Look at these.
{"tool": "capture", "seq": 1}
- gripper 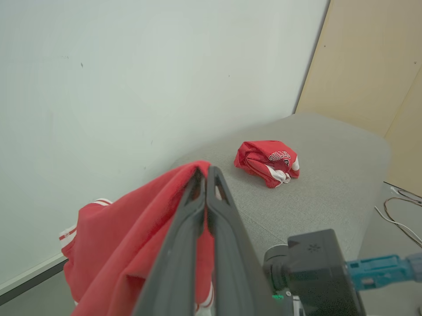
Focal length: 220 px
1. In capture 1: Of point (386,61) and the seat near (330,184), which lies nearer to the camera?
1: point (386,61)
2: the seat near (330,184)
2
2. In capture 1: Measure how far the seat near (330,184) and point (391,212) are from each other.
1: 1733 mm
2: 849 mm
2
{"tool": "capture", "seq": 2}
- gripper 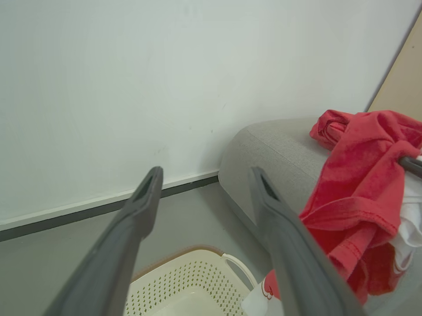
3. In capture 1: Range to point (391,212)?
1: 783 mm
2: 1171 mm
2
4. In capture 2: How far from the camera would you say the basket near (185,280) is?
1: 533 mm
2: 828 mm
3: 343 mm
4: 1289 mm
1
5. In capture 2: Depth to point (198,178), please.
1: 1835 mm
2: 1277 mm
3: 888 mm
3
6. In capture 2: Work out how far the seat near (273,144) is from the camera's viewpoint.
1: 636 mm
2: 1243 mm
1
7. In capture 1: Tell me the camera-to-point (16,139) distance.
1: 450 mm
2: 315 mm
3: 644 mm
1
